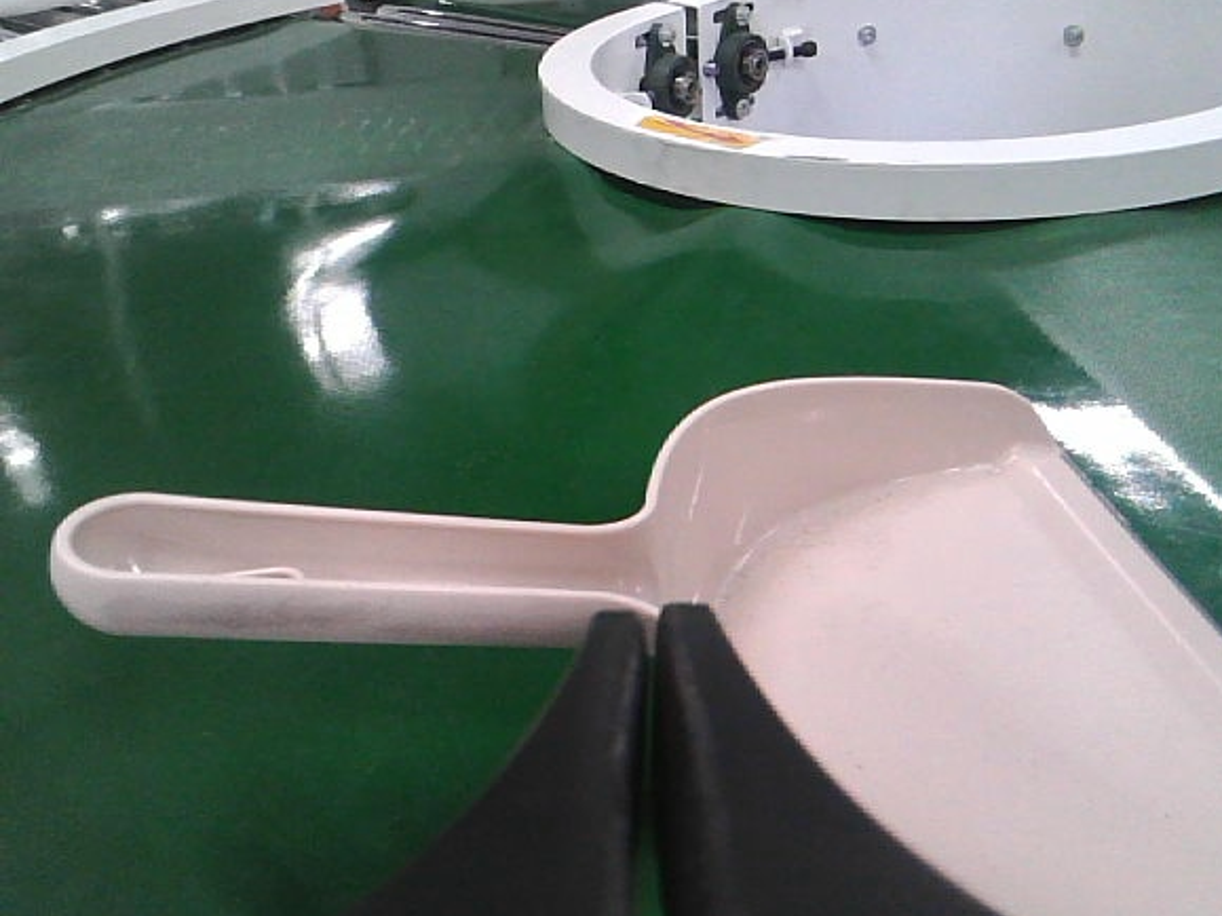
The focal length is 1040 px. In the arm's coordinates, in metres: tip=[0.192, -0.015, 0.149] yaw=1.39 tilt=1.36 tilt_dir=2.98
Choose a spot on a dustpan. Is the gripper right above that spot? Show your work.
Dustpan: pixel (908, 592)
Spot straight below the gripper: below the image
Gap right in the image: about 0.073 m
Gap up in the image: about 0.150 m
Image right, in the arm's axes = (cos(yaw), sin(yaw)) = (cos(1.39), sin(1.39)) = (0.180, 0.984)
Image up, in the arm's axes = (-sin(yaw), cos(yaw)) = (-0.984, 0.180)
Move = gap right * image right + gap up * image up = 0.073 * (0.180, 0.984) + 0.150 * (-0.984, 0.180) = (-0.134, 0.099) m
Goal = tip + move = (0.192, -0.015) + (-0.134, 0.099) = (0.058, 0.084) m
Length of the move = sqrt((-0.134)^2 + 0.099^2) = 0.167 m
Lined up (within 0.02 m)? 0.167 >= 0.02, so no
